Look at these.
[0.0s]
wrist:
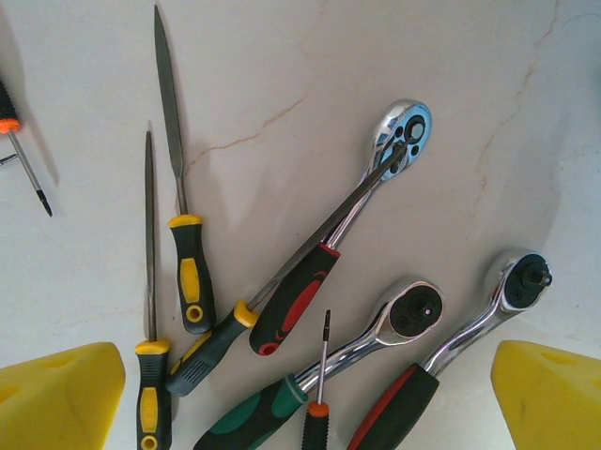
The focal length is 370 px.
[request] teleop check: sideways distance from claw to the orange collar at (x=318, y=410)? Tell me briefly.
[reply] About 0.7 centimeters right.
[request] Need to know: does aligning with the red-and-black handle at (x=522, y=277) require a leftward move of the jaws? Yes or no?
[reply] no
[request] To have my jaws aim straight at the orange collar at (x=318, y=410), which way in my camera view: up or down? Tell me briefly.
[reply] Down, toward the orange collar at (x=318, y=410).
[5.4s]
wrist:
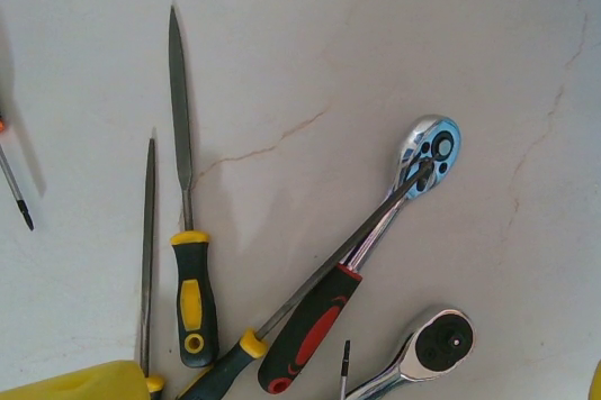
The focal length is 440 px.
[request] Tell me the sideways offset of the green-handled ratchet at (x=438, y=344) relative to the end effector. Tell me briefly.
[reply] 3.3 centimeters right or so.
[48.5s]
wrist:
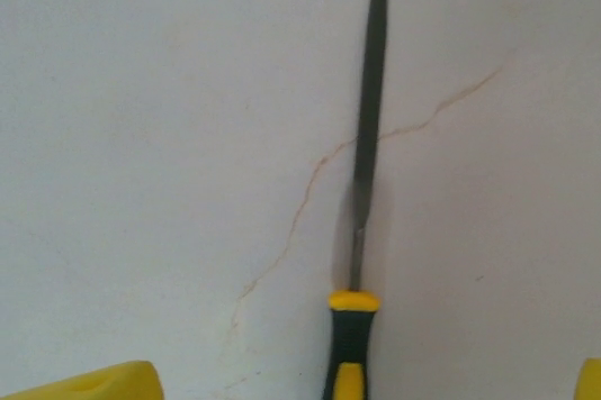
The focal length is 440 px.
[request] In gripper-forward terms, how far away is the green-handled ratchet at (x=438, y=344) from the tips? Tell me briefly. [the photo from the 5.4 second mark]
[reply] 8.7 centimeters forward.
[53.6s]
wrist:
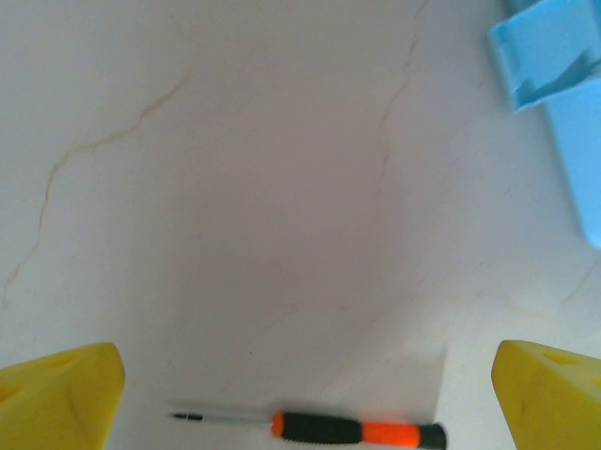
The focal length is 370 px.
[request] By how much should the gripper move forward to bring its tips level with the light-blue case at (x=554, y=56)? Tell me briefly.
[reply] About 13.3 centimeters along the axis.
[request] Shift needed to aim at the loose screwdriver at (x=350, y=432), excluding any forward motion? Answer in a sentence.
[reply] 2.3 centimeters right and 10.6 centimeters down should do it.
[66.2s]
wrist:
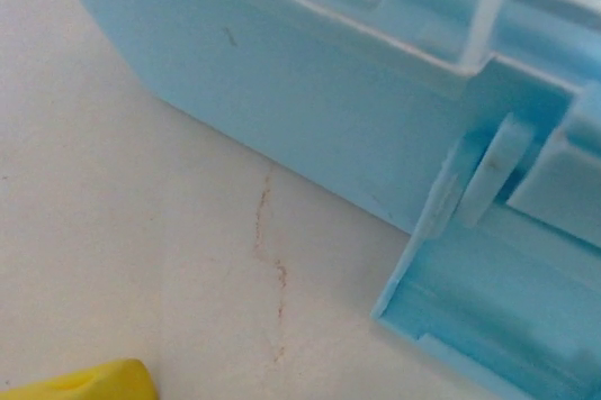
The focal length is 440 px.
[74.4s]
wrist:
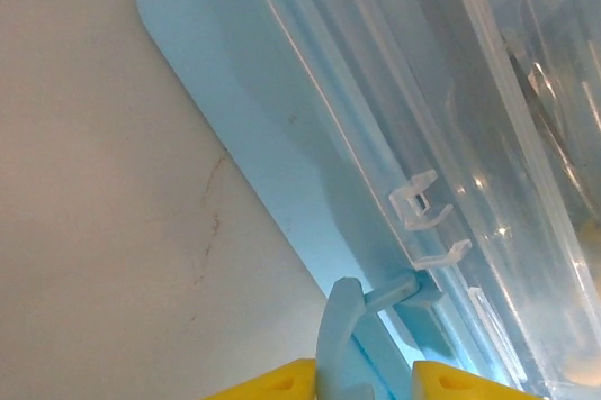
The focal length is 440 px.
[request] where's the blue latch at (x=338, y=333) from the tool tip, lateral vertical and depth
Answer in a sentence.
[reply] Shift 0.7 centimeters left, 0.8 centimeters up and 0.7 centimeters forward.
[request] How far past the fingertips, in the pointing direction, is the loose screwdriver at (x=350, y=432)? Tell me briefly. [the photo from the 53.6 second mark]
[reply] 5.4 centimeters ahead.
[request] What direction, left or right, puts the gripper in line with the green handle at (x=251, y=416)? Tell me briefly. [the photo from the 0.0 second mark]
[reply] My answer: left.
